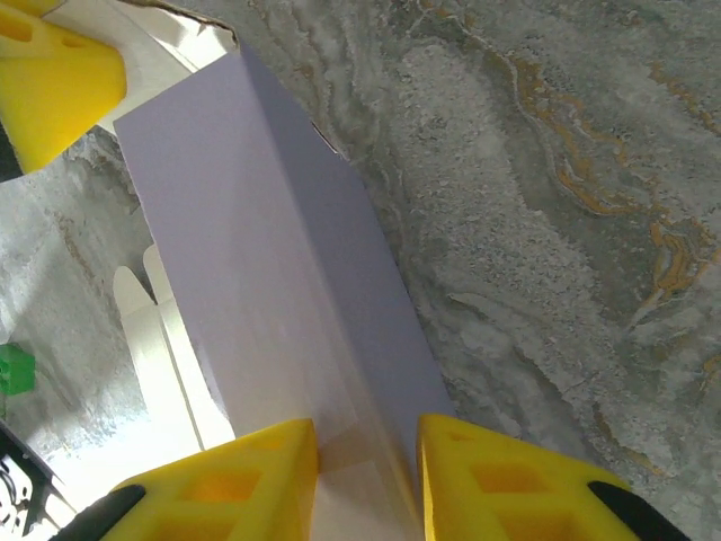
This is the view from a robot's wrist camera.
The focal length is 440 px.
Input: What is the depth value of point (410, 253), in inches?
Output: 9.0 inches
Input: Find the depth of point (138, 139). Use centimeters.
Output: 10.5 centimeters
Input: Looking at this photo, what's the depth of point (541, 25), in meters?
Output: 0.195 meters
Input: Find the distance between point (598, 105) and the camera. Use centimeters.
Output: 18.7 centimeters
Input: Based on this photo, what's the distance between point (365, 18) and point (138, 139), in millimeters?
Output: 173 millimeters
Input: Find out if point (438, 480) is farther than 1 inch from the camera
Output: Yep
